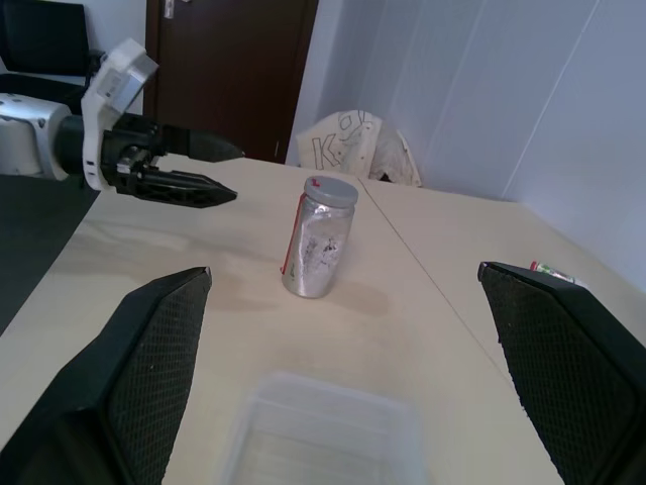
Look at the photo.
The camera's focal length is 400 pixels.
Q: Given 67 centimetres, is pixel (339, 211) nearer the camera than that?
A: Yes.
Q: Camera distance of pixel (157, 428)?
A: 6.7 centimetres.
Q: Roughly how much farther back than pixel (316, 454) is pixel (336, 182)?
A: 12.9 centimetres.
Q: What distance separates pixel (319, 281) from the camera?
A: 38.4 centimetres.
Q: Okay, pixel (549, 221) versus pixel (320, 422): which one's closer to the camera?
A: Pixel (320, 422).
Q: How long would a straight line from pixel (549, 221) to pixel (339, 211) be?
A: 65.0 centimetres.
